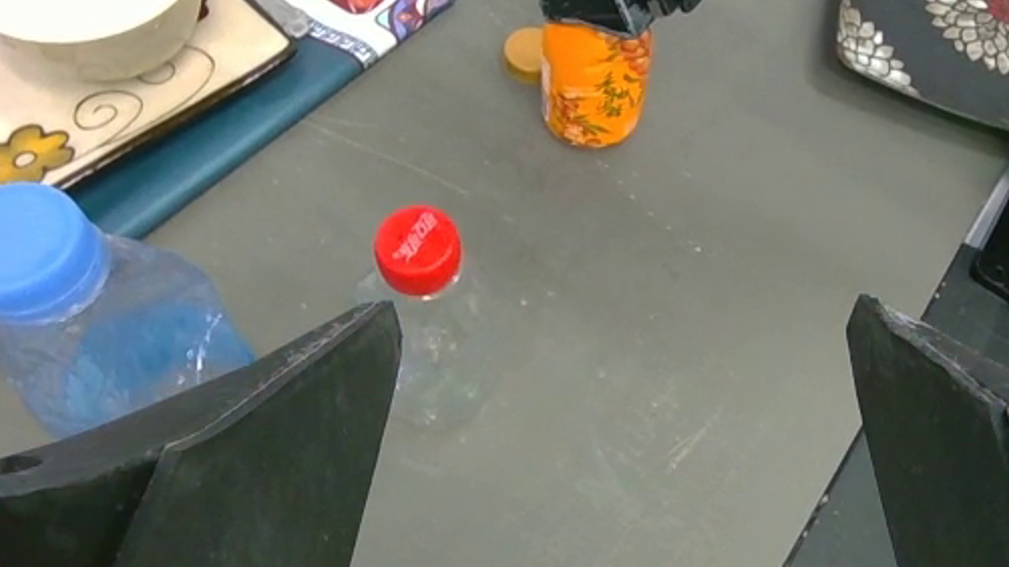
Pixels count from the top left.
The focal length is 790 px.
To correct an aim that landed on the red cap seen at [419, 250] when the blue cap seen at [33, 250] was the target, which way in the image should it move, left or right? left
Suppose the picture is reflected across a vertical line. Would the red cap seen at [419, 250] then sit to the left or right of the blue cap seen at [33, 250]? left
